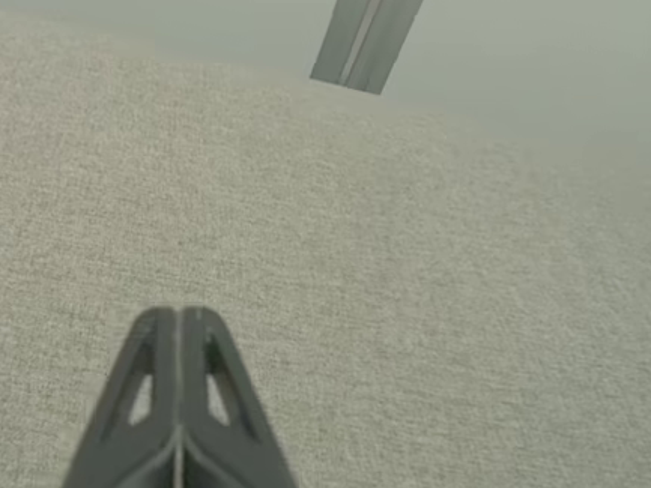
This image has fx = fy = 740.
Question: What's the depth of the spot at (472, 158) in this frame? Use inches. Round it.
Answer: About 17 in.

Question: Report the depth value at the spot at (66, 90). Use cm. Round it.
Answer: About 34 cm.

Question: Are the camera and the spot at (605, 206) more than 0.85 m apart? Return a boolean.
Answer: False

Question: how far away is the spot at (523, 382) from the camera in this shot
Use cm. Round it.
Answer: About 28 cm.

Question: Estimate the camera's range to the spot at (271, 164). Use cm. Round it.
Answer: About 35 cm.

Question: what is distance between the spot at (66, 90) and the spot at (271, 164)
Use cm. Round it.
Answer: About 11 cm.

